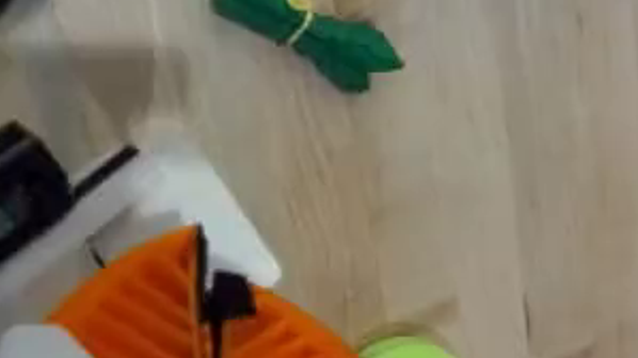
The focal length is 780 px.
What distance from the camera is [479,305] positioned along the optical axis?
47.4 centimetres

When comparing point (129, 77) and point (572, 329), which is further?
point (572, 329)

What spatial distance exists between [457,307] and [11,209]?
0.336 m

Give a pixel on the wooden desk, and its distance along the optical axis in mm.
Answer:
[615, 114], 493 mm

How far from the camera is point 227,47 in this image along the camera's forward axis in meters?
0.392

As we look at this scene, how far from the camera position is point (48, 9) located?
0.355 m

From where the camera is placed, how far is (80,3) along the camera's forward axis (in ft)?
1.182

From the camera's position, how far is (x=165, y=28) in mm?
378

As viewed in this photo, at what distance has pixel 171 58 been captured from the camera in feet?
1.251

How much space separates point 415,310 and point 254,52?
6.87 inches

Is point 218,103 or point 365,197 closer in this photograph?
point 218,103

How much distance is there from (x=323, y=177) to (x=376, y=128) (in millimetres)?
39

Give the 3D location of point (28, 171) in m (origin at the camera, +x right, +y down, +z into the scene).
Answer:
(-0.068, -0.002, 0.177)

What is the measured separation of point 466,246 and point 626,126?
122 millimetres

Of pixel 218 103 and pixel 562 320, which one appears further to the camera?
pixel 562 320

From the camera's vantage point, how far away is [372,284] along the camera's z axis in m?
0.444

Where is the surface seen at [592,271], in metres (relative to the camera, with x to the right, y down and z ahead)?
(0.163, 0.057, 0.503)

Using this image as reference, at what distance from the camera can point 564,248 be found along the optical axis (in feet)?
1.617
